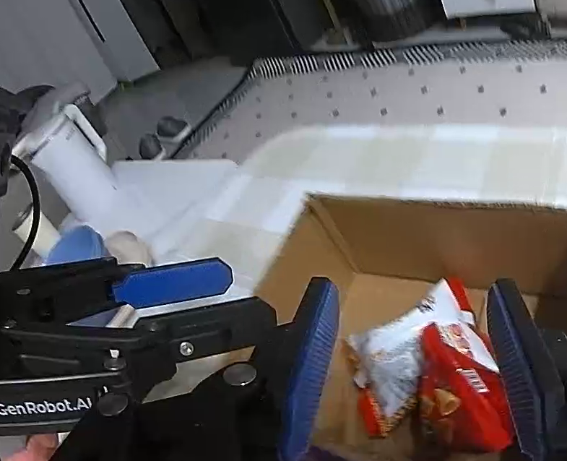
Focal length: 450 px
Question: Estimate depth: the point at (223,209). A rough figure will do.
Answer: around 0.6 m

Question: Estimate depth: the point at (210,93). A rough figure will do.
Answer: around 2.5 m

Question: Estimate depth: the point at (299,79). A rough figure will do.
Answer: around 2.1 m

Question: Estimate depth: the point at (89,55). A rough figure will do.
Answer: around 3.4 m

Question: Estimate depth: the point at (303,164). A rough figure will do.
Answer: around 0.6 m

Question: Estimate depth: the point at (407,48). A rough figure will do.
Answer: around 1.8 m

